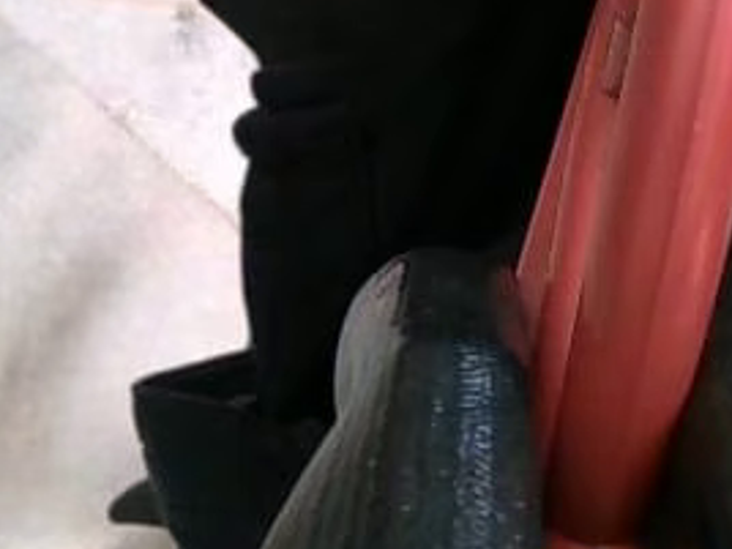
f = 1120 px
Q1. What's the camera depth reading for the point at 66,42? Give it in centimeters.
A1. 93.9 centimeters

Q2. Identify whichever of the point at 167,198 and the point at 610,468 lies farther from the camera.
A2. the point at 167,198

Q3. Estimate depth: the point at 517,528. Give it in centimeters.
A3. 6.0 centimeters

